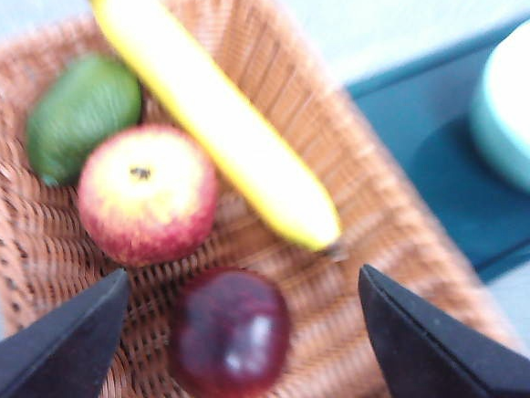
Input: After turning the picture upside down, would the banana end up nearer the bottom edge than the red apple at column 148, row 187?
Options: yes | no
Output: yes
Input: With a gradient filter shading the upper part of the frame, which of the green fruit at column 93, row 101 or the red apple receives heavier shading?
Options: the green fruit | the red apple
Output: the green fruit
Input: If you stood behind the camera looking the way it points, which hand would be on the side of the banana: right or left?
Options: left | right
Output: left
